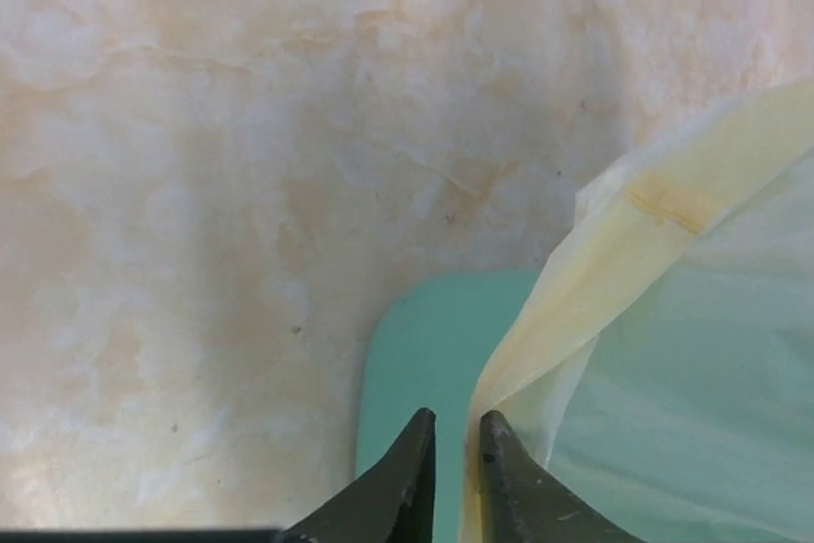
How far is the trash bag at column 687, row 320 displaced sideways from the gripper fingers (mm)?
right: 66 millimeters

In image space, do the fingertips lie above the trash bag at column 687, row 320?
no

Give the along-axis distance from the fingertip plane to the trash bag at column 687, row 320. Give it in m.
0.041 meters

